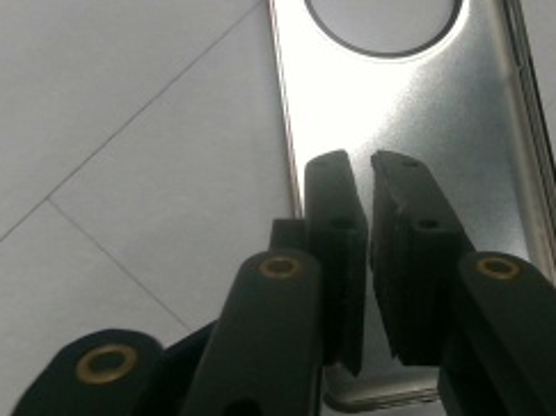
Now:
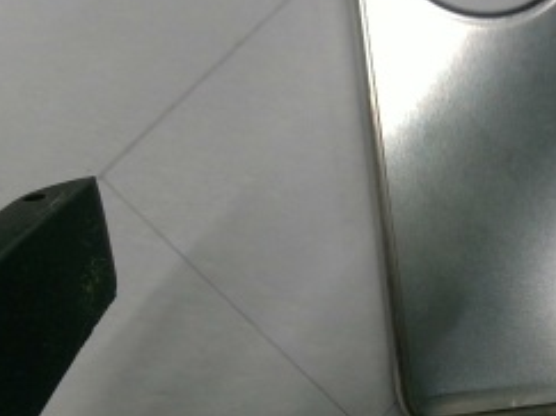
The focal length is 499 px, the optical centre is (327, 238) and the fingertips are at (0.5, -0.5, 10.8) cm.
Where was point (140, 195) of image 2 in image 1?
[83, 214]
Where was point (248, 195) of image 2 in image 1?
[181, 213]
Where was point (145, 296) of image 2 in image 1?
[87, 303]
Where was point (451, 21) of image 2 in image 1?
[358, 61]
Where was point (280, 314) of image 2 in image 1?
[209, 316]
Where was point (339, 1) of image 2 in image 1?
[261, 43]
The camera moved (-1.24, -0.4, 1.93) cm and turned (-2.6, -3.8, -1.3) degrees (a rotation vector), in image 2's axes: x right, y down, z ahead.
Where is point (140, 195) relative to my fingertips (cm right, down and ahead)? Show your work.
In image 1: (83, 214)
Lens distortion: small, but the point shifts too little to triangulate reliably
Depth by eye ≈ 12.7 cm
Right of the camera = (x - centre x) · depth / focal length = (140 - 327) · 12.7 / 499 = -4.8 cm
Down from the camera = (y - centre y) · depth / focal length = (195 - 238) · 12.7 / 499 = -1.1 cm
Offset = (right, down, depth) - fingertips = (-4.8, -1.1, 12.7) - (0.5, -0.5, 10.8) = (-5.3, -0.6, 1.9) cm
Would closing now pinch that exact spot? no
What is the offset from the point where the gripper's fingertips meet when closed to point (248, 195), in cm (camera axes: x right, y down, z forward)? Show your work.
In image 1: (181, 213)
Lens distortion: small
Without the rotation = (181, 213) rotated by (2.6, 3.8, 1.3) degrees = (217, 188)
Disparity in x = 217 - 248 = -31 px
Pixels from centre = 217 - 327 = -110 px
Depth = (focal length · move right - pixels from centre · move ahead) / disparity = (499 · (-1.24) - (-110) · 1.93) / (-31) = (-618.76 - (-212.3)) / (-31) = -406.46 / (-31) = 13.1 cm
Right of the camera = (x - centre x) · depth / focal length = (248 - 327) · 13.1 / 499 = -2.1 cm
Down from the camera = (y - centre y) · depth / focal length = (195 - 238) · 13.1 / 499 = -1.1 cm
Offset = (right, down, depth) - fingertips = (-2.1, -1.1, 13.1) - (0.5, -0.5, 10.8) = (-2.6, -0.6, 2.3) cm
Would closing now pinch that exact spot? no
